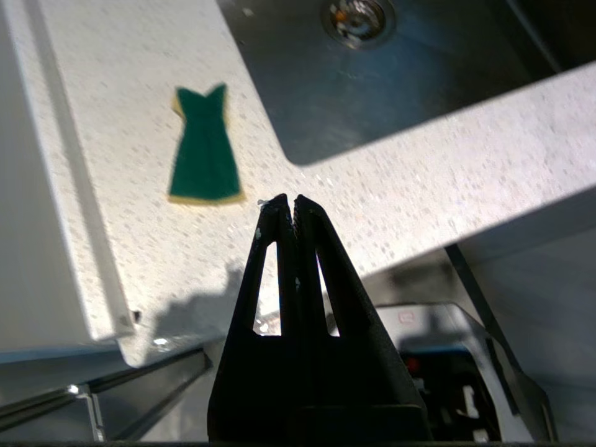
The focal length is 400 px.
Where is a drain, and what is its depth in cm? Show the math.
Pixel: (359, 20)
Opposite edges: (323, 24), (395, 24)
Size in pixels = 395 - 323 = 72 px
Actual size: about 11.0 cm
Distance = focal length * actual size / size in pixels = 400 * 11.0 / 72 = 61.1 cm
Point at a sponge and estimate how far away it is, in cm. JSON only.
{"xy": [205, 182], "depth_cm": 32.3}
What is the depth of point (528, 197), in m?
0.318
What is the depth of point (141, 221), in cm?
31.7
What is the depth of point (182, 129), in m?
0.335
